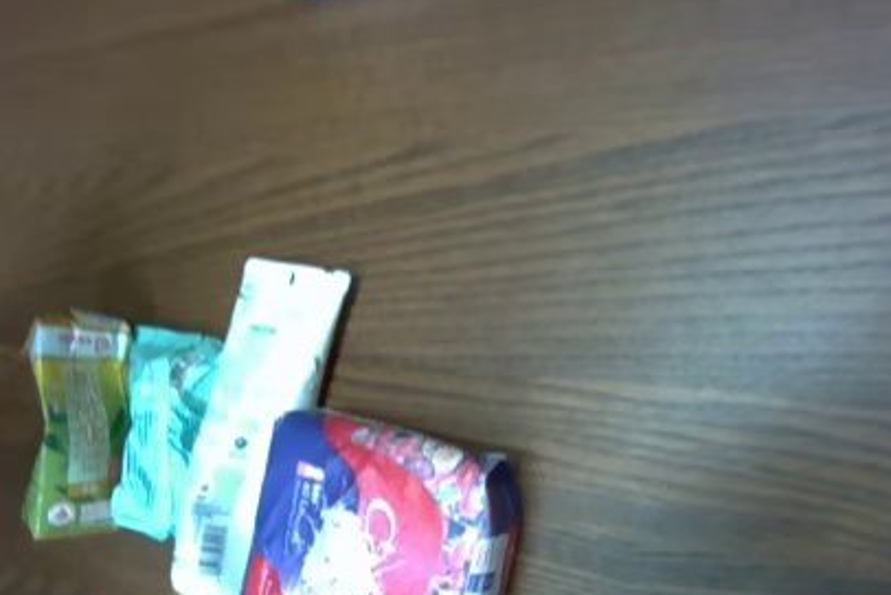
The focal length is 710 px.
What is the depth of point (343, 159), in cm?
40.0
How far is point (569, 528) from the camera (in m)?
0.34
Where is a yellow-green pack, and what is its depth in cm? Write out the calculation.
Pixel: (77, 343)
Edges: (76, 535), (79, 313)
Span in pixels = √((79 − 76)² + (535 − 313)²) = 222 px
Real span ≈ 13.3 cm
Depth = focal length × real span ÷ span in pixels = 710 × 13.3 ÷ 222 = 42.5 cm
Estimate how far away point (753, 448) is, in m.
0.31
